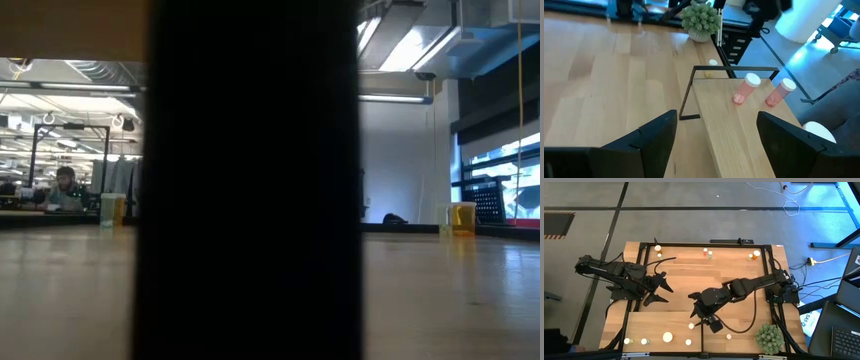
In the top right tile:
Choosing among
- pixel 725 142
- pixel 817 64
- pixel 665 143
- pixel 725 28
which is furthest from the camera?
pixel 817 64

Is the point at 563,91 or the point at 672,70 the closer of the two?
the point at 563,91

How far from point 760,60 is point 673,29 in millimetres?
1783

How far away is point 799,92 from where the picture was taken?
6.531 ft

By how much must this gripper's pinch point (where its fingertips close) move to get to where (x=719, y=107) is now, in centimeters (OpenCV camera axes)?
(1.9, 1.1, 18.6)

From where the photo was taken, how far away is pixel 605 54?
19.27 inches

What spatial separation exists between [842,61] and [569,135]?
13.248 feet

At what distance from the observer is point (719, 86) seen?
0.324m

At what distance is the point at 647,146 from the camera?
0.063m

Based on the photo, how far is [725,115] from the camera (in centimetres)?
29.0

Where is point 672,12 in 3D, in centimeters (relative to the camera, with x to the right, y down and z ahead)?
(-12.6, -32.2, 65.1)

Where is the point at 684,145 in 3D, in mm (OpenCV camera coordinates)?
(-47, 128, 381)

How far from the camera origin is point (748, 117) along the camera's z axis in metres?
0.302

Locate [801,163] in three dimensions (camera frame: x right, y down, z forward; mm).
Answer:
(40, 30, 65)

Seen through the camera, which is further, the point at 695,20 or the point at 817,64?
the point at 817,64

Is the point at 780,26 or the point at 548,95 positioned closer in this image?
the point at 548,95

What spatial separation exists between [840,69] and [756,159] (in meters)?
3.450

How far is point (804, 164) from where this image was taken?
0.208 feet

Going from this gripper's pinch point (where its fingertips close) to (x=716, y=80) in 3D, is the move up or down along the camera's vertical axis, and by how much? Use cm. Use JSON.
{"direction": "up", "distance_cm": 4.0}

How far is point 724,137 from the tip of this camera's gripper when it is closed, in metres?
0.160

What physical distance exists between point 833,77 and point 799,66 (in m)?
0.599

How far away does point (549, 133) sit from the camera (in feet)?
1.037

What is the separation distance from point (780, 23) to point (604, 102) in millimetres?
3420

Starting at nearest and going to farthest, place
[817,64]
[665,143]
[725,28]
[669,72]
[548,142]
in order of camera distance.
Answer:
[665,143] < [548,142] < [669,72] < [725,28] < [817,64]

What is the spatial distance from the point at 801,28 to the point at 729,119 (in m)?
3.265

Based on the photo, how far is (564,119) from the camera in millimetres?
338

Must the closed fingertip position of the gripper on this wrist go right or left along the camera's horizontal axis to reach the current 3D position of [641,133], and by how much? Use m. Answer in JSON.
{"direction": "left", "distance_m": 0.038}
